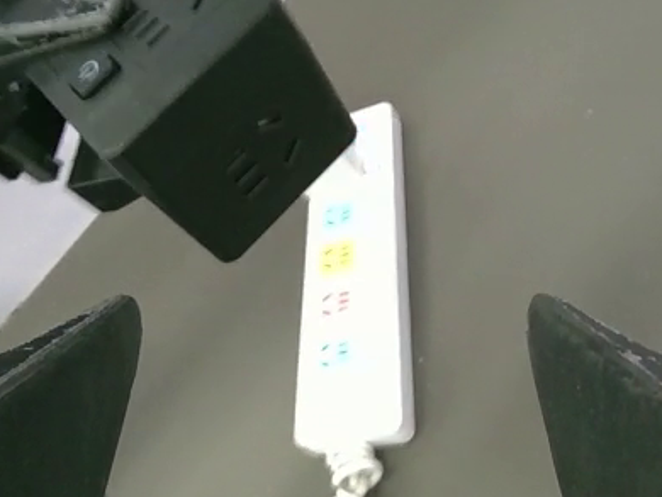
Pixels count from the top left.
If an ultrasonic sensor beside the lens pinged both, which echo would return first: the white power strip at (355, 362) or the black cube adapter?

the black cube adapter

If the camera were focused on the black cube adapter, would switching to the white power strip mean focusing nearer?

no

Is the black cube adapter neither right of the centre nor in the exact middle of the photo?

yes

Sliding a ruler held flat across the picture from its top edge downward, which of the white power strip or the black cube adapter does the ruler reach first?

the black cube adapter

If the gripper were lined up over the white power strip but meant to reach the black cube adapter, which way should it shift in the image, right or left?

left

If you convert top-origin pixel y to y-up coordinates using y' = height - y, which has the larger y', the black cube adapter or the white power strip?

the black cube adapter

